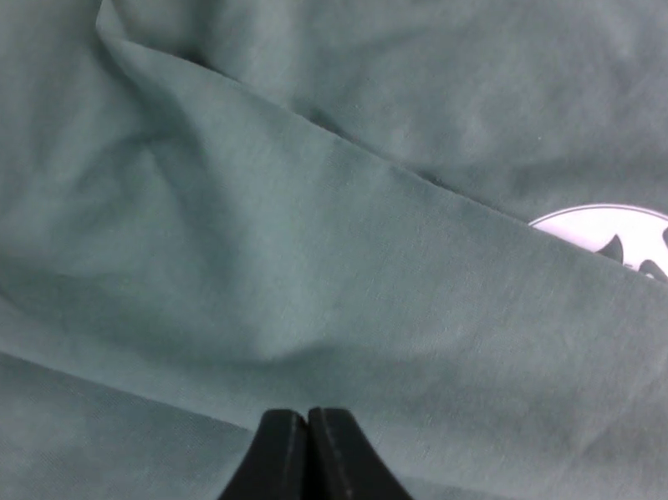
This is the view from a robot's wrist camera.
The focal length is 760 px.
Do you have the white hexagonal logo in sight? No
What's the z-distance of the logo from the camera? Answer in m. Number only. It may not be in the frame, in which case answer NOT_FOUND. 0.230
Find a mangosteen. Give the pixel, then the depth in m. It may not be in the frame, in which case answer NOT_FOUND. NOT_FOUND
